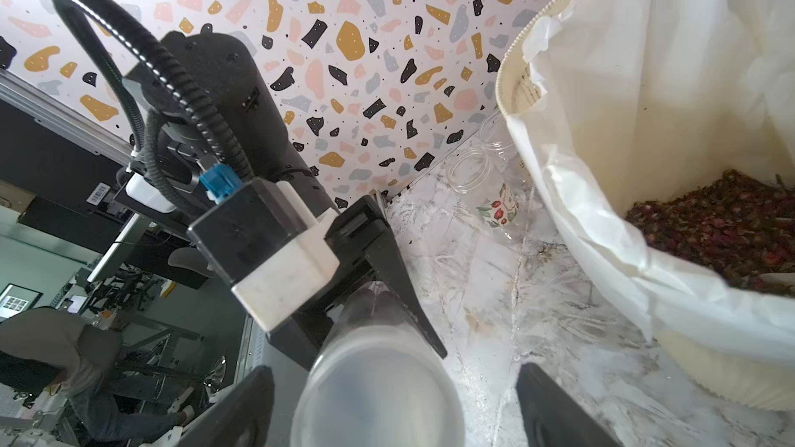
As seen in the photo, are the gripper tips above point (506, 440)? Yes.
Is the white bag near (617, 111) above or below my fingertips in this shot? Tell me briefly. The white bag near (617, 111) appears above the fingertips in the shot.
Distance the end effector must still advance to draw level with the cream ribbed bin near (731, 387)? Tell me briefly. Close to 9.7 centimetres.
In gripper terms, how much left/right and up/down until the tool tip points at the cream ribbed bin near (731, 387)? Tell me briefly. Just 27.6 centimetres right and 14.2 centimetres down.
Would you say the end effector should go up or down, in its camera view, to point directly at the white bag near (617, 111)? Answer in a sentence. Nudge it up.
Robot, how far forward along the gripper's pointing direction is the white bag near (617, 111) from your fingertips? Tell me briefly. Estimated 21.6 centimetres.
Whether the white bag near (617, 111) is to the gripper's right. yes
